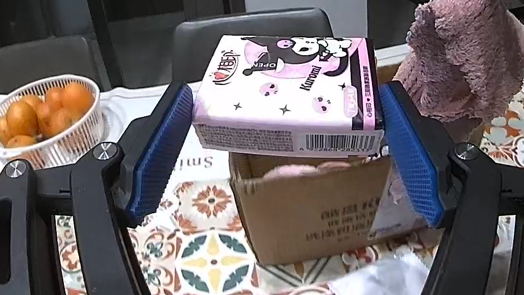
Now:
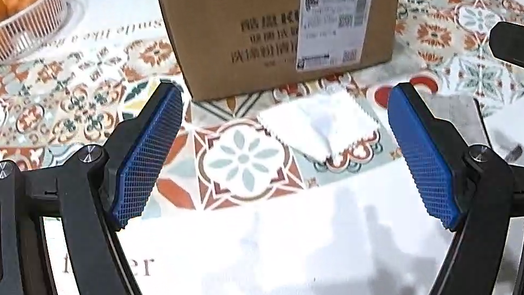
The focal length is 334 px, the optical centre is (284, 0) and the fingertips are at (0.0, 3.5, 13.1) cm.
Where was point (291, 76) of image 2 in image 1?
[361, 243]
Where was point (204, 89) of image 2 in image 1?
[273, 259]
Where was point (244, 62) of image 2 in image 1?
[318, 239]
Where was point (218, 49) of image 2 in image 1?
[294, 233]
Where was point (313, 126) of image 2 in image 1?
out of view
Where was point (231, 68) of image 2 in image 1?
[304, 244]
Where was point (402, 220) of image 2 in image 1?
out of view
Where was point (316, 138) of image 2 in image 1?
out of view
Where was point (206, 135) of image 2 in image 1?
out of view
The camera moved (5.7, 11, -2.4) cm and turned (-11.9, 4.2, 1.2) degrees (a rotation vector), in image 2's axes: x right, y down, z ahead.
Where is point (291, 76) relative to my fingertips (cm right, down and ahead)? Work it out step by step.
In image 1: (361, 243)
Lens distortion: too large to triangulate
Estimated depth ~ 35.2 cm
Right of the camera ~ 0.7 cm
Down from the camera ~ 8.2 cm
Offset = (right, down, depth) - fingertips = (0.7, 8.2, 35.2) - (0.0, 3.5, 13.1) = (0.7, 4.7, 22.1) cm
Between the fingers? no
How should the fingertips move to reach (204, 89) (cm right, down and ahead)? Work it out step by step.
In image 1: (273, 259)
Lens distortion: too large to triangulate
Estimated depth ~ 33.7 cm
Right of the camera ~ -8.5 cm
Down from the camera ~ 9.4 cm
Offset = (right, down, depth) - fingertips = (-8.5, 9.4, 33.7) - (0.0, 3.5, 13.1) = (-8.5, 5.9, 20.6) cm
Between the fingers? no
